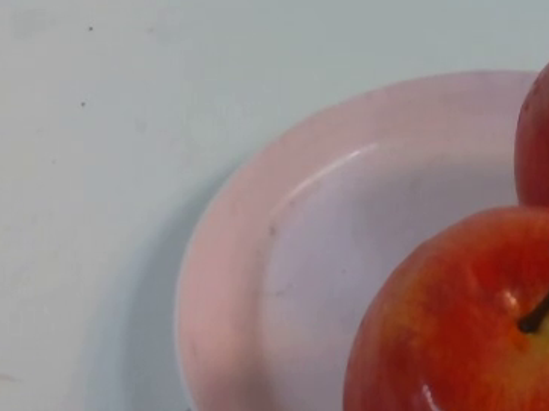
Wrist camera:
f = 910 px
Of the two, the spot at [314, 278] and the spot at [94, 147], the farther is the spot at [94, 147].
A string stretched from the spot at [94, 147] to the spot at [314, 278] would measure 112 mm.
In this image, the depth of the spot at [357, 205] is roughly 308 mm.
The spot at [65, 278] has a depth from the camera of 310 mm.
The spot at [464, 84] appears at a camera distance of 324 mm.
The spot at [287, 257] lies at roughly 296 mm from the camera.
